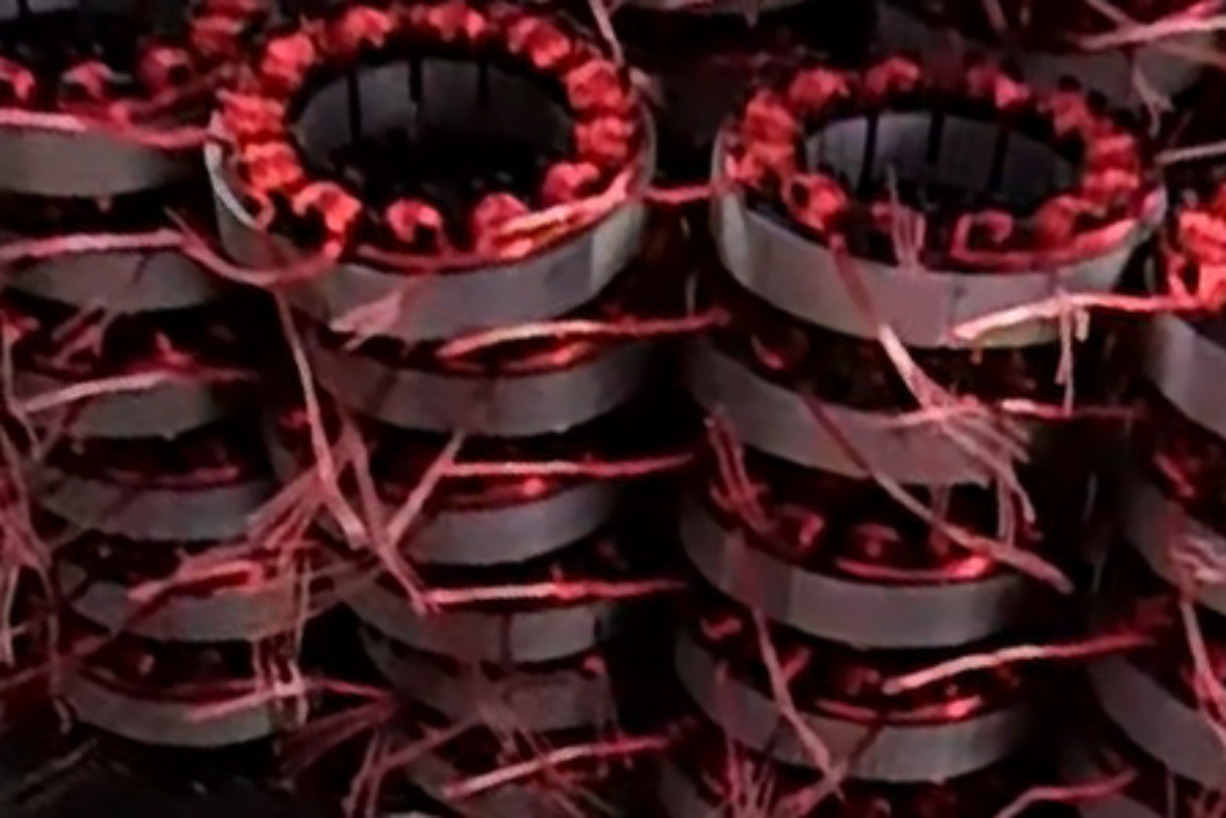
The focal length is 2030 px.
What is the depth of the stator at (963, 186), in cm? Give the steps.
Edges: (712, 174), (1160, 218)
True size: about 9.0 cm
Size in the image = sqrt((1160 - 712)^2 + (218 - 174)^2) = 450 px
Depth = focal length * true size / size in the image = 2030 * 9.0 / 450 = 40.6 cm
